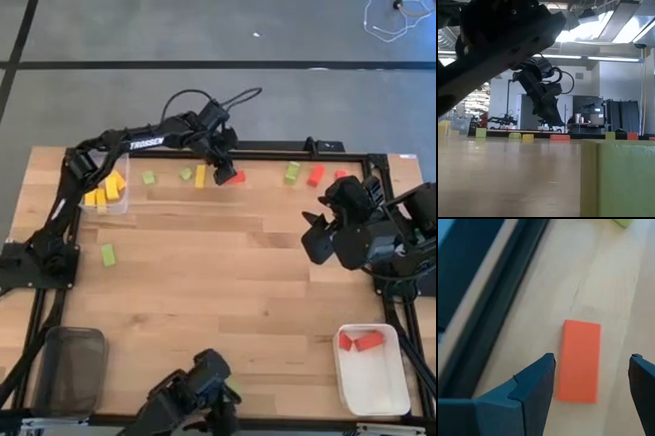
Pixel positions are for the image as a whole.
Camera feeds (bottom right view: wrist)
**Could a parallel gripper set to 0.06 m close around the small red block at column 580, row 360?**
yes

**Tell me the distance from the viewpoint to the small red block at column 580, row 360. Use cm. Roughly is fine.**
15 cm, roughly.

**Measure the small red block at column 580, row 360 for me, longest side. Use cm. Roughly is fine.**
Somewhere around 6 cm.

